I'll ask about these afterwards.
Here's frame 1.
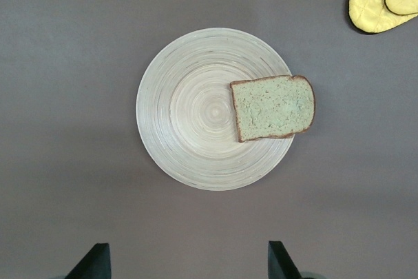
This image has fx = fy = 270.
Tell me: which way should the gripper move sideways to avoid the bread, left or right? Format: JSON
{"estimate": "left"}
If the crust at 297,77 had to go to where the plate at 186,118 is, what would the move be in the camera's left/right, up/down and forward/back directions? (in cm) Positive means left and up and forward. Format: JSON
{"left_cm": 19.6, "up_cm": -6.3, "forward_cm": 7.2}
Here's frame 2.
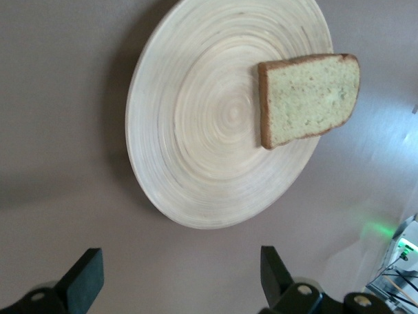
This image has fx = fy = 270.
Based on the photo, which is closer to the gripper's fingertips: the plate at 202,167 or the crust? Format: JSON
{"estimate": "plate"}
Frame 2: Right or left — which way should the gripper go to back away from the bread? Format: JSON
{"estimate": "left"}
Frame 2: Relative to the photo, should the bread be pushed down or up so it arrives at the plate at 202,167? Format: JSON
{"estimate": "down"}
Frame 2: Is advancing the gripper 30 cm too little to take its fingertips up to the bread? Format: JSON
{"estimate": false}
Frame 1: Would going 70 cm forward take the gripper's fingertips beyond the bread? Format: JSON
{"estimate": true}
